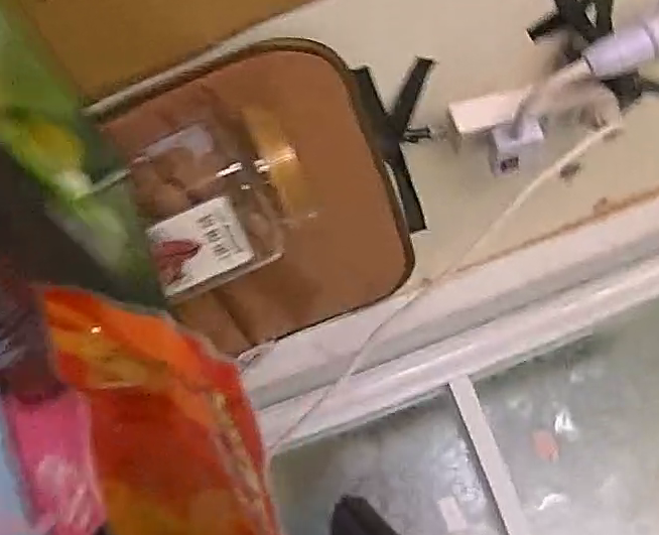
Operator: Could you estimate how far the point at (106, 123) is from the camera? No need to be exact.
Robot: Approximately 50 centimetres.
Operator: What distance is there between the point at (615, 385) and the point at (66, 430)? No need to be exact.
Robot: That's roughly 57 centimetres.
Operator: How much distance separates the camera from the point at (111, 6)? No need to be exact.
Robot: The point at (111, 6) sits about 44 centimetres away.
Operator: Which object lies further away from the lens, the point at (463, 483) or the point at (29, 189)?
Robot: Looks like the point at (463, 483).
Operator: Tell me the distance from the camera to the point at (615, 385). No need to be exact.
Robot: Approximately 73 centimetres.
Operator: Does the gap between the lens and the point at (441, 169) exceed 100 centimetres? True or false?
Robot: false
Operator: Could you estimate how far the point at (66, 430) is from the camera? No need to be exact.
Robot: Somewhere near 36 centimetres.
Operator: How far do you reckon the point at (463, 483) is from the point at (111, 6)? No need to be exact.
Robot: approx 53 centimetres
